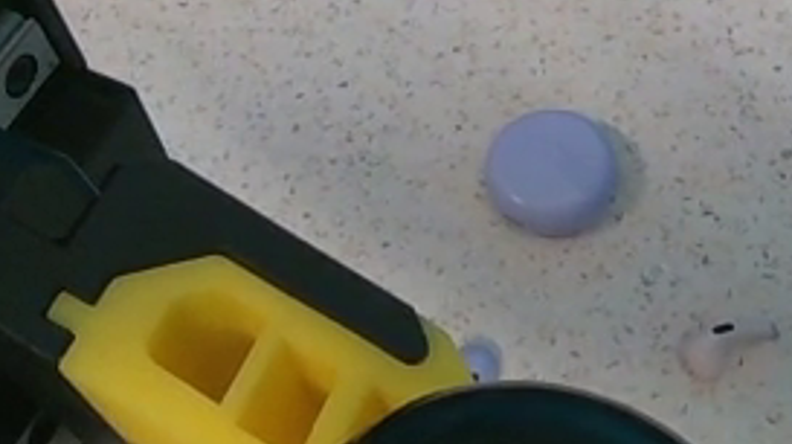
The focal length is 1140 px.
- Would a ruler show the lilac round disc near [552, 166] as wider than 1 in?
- yes
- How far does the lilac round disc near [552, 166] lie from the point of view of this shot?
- 0.420 m
